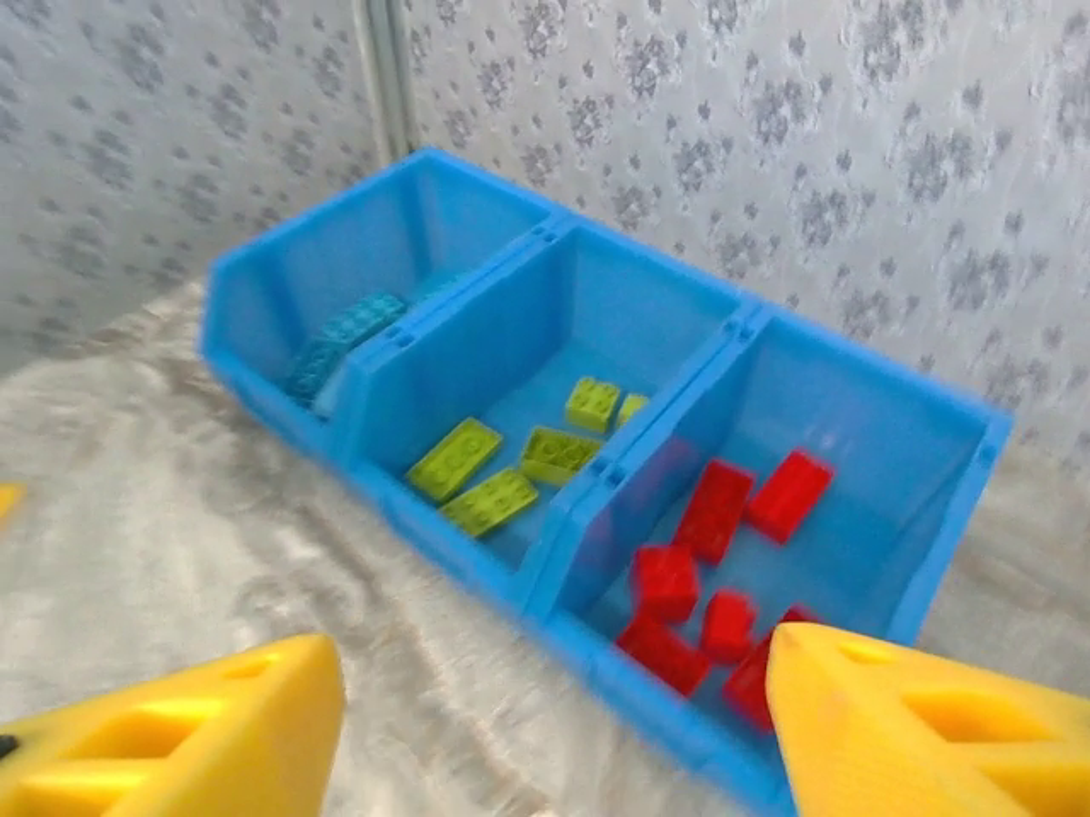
> The arm sets a ruler down so it separates the red lego at column 801, row 480 from the studs-up green lego at column 489, row 502. Which side of the ruler is the studs-up green lego at column 489, row 502 on in the image, left or right?
left
> If I nudge the red lego at column 801, row 480 away from the lime brick at column 460, row 455, which way does it travel in the photo, right or left?
right
